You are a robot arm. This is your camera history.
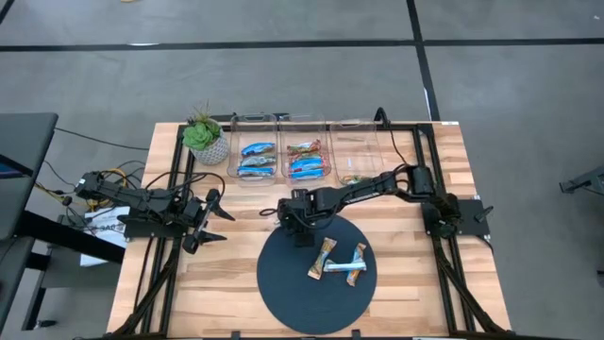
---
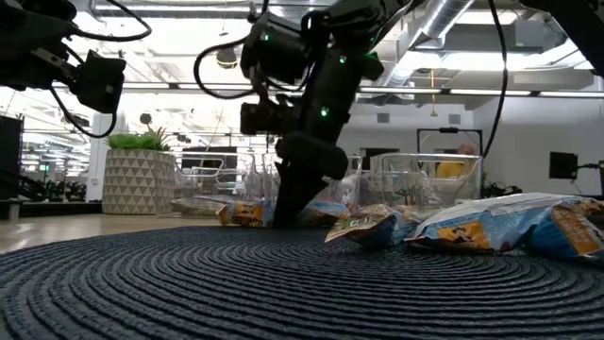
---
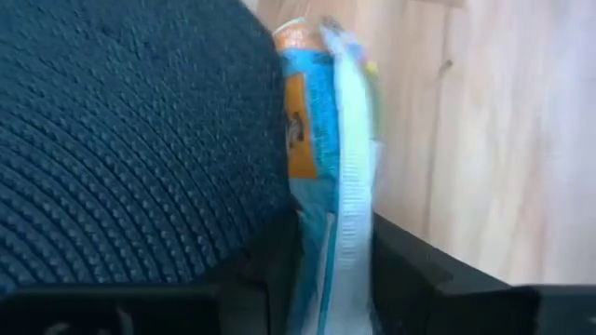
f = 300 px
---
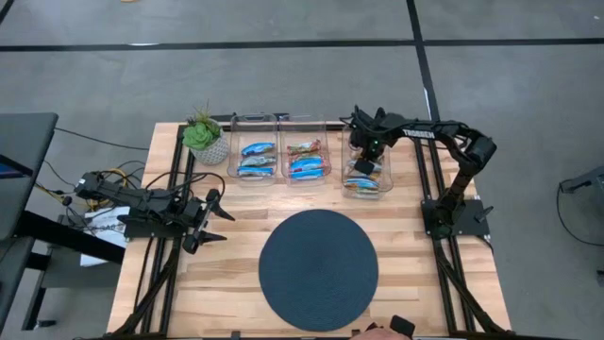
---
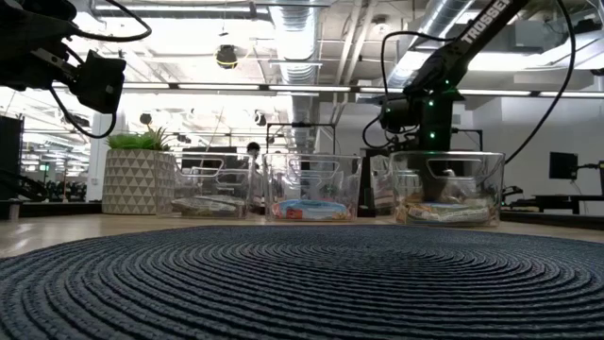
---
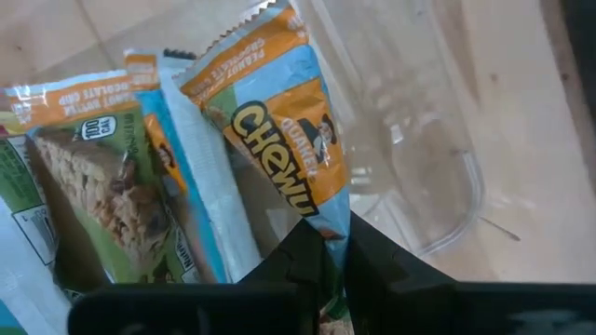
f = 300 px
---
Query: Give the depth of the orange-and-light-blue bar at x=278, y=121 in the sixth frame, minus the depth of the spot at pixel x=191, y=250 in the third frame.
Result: -36mm
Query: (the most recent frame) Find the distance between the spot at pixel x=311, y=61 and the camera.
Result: 72mm
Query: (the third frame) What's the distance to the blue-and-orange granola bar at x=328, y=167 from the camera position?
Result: 90mm
